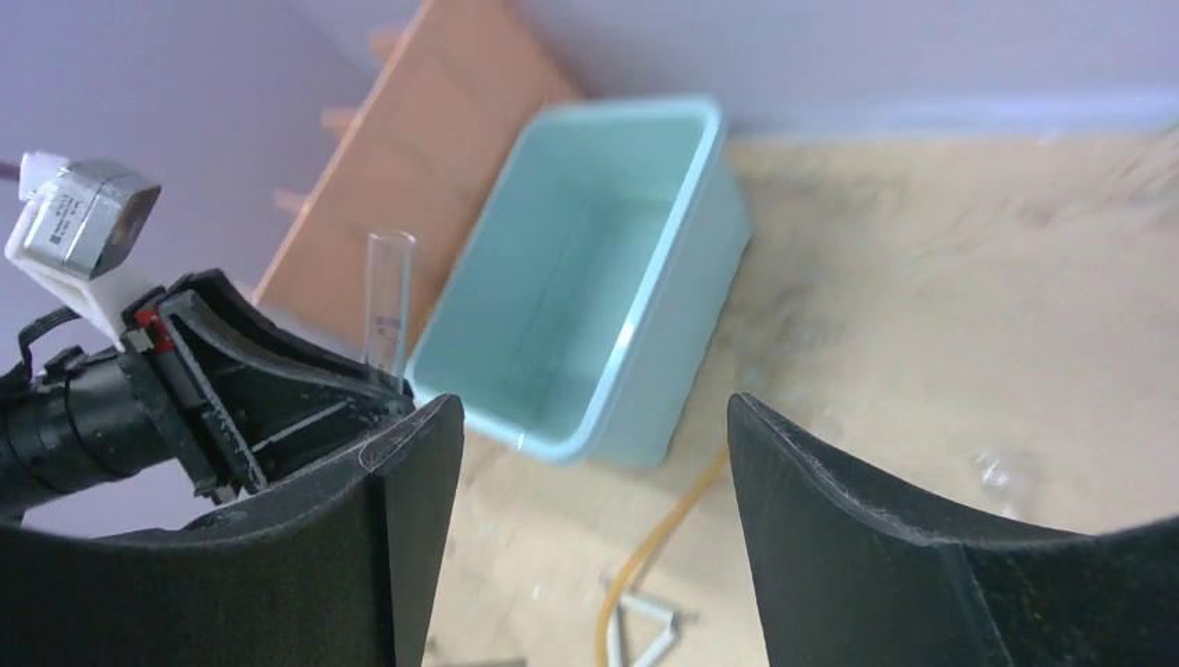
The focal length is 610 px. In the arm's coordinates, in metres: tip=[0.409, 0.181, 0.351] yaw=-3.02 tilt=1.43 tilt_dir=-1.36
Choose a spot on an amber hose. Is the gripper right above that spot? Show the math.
Amber hose: pixel (673, 520)
Spot straight below the gripper: (873, 574)
Error right in the picture ≈ -0.142 m
Error up in the picture ≈ 0.053 m
Picture right, in the arm's axes = (cos(yaw), sin(yaw)) = (cos(-3.02), sin(-3.02)) = (-0.993, -0.121)
Picture up, in the arm's axes = (-sin(yaw), cos(yaw)) = (0.121, -0.993)
Move = error right · picture right + error up · picture up = -0.142 · (-0.993, -0.121) + 0.053 · (0.121, -0.993) = (0.147, -0.035) m
Goal = tip + move = (0.409, 0.181) + (0.147, -0.035) = (0.556, 0.146) m
Length of the move = √(0.147² + (-0.035)²) = 0.151 m
Lined up (within 0.02 m)? 0.151 ≥ 0.02, so no
